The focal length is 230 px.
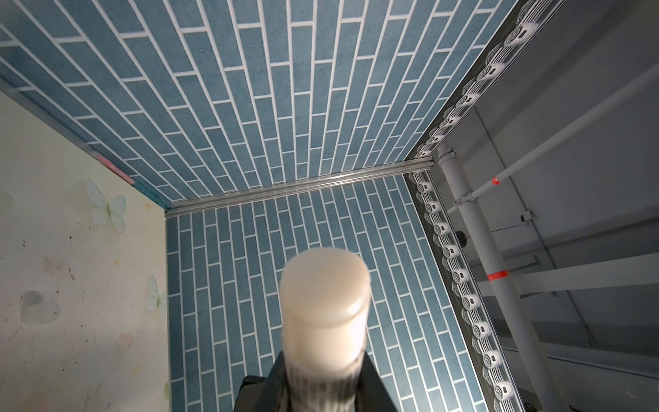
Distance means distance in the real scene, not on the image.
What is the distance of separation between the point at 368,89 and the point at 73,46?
19.58 inches

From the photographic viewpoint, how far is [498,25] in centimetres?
44.8

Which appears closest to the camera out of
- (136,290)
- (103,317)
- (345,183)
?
(103,317)

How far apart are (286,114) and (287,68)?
0.347ft

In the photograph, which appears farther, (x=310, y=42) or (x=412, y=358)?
(x=412, y=358)

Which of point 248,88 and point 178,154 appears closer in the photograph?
point 248,88

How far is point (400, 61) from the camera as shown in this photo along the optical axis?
0.469 metres

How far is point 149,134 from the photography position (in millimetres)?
492

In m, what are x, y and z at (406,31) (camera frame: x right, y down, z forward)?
(0.156, -0.328, 0.418)

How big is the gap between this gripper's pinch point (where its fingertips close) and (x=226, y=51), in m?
0.454

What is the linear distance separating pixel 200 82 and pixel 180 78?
32mm

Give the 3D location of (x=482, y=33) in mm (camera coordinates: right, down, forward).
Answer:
(320, -354, 457)

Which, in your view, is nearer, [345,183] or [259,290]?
[259,290]

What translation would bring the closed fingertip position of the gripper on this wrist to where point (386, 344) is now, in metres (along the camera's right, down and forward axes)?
(0.198, 0.282, 0.596)

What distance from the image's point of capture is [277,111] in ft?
1.684

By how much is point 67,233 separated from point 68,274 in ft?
0.210

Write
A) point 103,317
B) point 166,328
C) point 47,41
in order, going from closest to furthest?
point 47,41 → point 103,317 → point 166,328

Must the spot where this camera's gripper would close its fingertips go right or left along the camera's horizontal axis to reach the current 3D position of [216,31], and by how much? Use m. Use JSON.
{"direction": "left", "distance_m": 0.158}

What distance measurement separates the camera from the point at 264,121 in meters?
0.532

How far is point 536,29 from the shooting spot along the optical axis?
0.455m

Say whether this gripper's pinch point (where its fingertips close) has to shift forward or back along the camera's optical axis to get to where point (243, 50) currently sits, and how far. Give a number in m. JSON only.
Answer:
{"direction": "forward", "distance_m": 0.290}

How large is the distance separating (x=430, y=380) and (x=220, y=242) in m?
0.749

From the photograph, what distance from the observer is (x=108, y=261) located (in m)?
0.458

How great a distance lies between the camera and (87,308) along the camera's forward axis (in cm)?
39.3

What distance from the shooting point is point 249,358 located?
0.657 m

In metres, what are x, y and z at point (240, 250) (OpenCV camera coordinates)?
(-0.260, 0.076, 0.747)

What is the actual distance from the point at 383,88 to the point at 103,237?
0.654 metres
